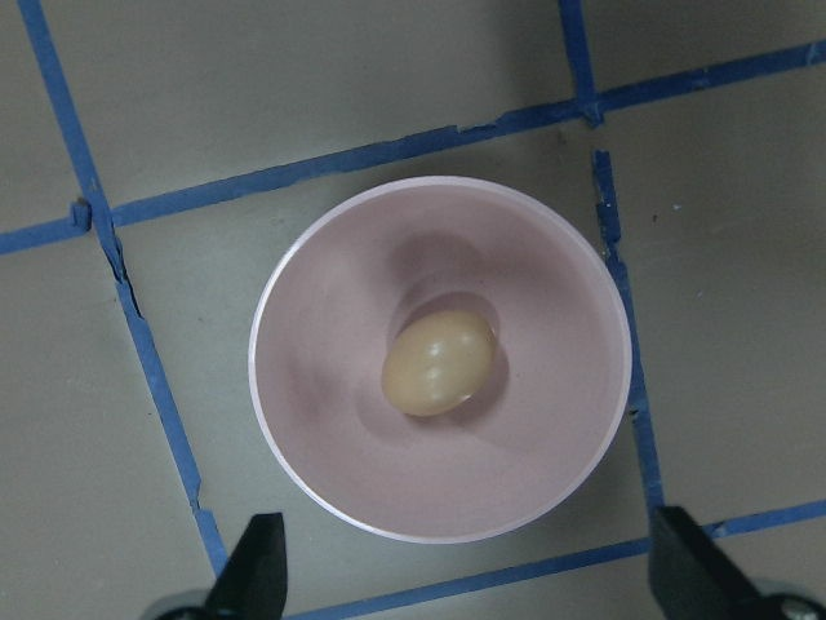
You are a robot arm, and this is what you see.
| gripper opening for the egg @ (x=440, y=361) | 2.2 inches |
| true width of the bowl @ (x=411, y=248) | 5.8 inches |
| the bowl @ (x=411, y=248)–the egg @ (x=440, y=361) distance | 2.0 inches |
